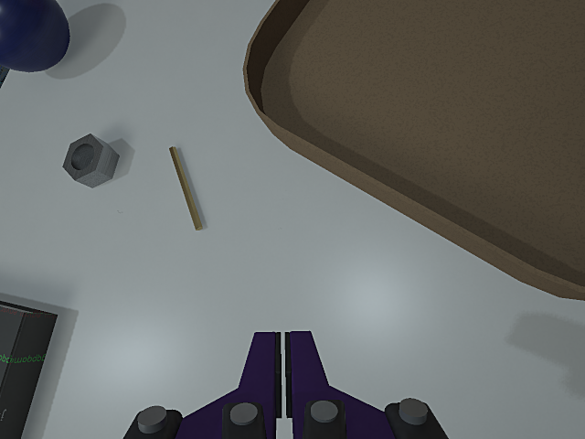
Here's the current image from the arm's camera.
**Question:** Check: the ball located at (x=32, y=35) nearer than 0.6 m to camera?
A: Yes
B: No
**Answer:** A: Yes

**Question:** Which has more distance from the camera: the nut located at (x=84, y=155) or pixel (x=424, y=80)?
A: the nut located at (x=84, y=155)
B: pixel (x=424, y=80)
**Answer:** A: the nut located at (x=84, y=155)

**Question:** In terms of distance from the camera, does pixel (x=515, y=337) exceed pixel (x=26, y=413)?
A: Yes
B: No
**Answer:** B: No

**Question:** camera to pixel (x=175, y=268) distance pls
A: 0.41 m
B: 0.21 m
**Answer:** B: 0.21 m

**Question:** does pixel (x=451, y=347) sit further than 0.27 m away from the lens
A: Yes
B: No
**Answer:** B: No

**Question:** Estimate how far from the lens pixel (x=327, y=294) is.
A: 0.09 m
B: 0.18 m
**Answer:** B: 0.18 m

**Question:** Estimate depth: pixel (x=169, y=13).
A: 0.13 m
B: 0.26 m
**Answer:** B: 0.26 m

